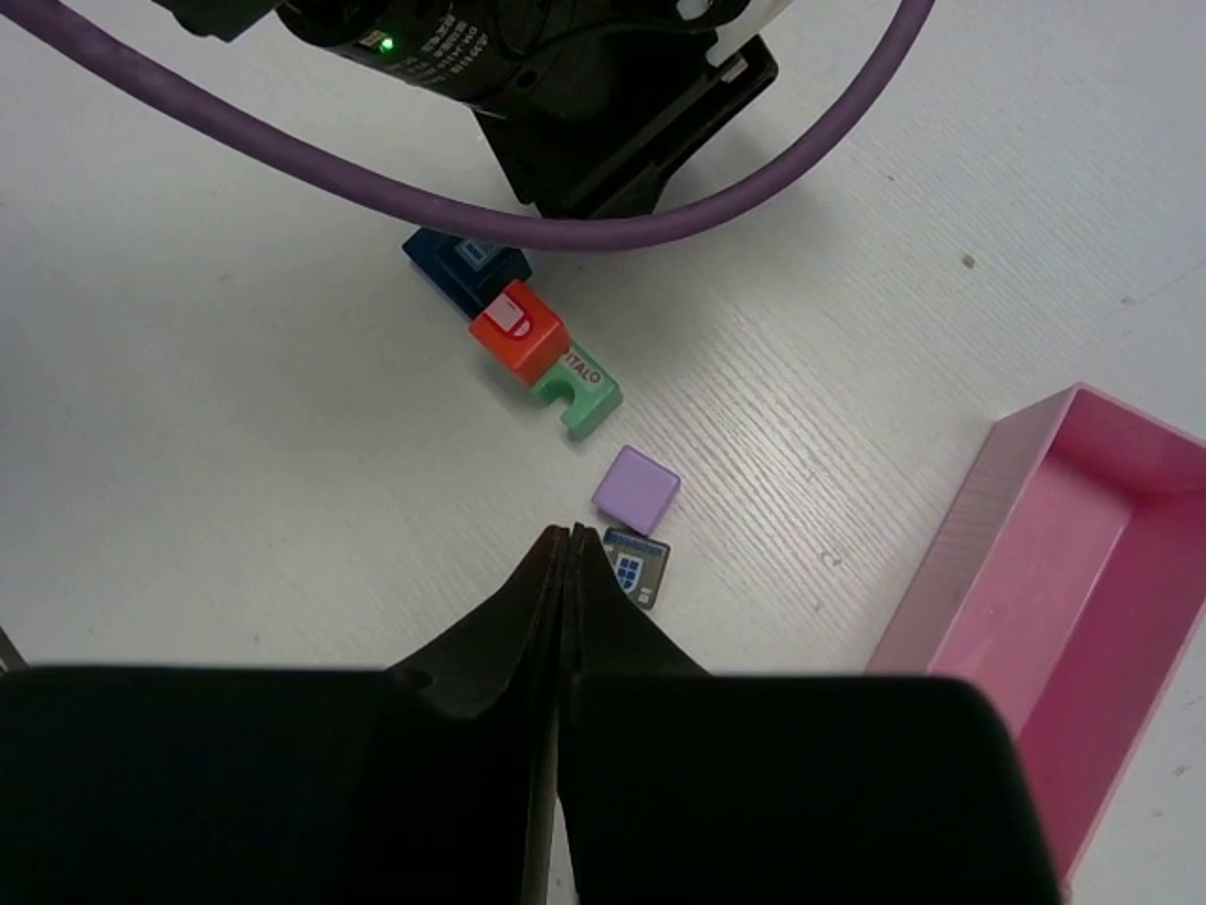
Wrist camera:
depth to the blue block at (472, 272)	32.7 cm
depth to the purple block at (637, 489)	32.3 cm
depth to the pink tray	32.6 cm
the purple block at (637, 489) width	3.0 cm
